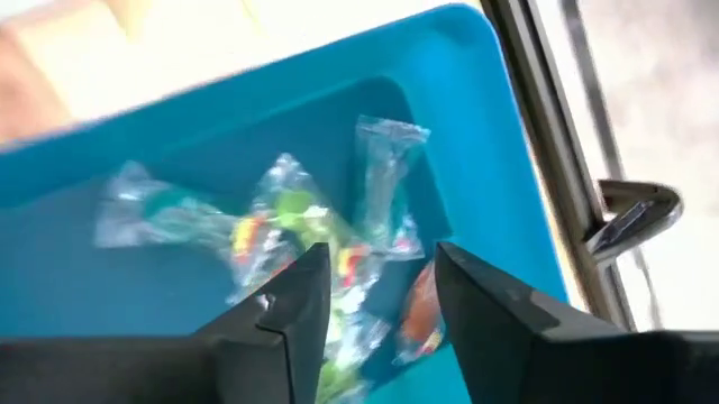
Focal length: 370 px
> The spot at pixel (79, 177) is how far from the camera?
The camera is 149 millimeters from the spot at pixel (79, 177).
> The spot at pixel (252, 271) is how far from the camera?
The camera is 174 millimeters from the spot at pixel (252, 271).
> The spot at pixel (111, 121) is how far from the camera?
The camera is 107 millimeters from the spot at pixel (111, 121).
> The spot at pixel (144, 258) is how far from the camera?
The camera is 164 millimeters from the spot at pixel (144, 258).
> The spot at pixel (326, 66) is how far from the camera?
The camera is 145 millimeters from the spot at pixel (326, 66).
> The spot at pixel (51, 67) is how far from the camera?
The camera is 153 millimeters from the spot at pixel (51, 67).
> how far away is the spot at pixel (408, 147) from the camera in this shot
Maybe 196 millimeters.
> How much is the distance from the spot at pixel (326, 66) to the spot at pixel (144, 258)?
Around 117 millimeters.
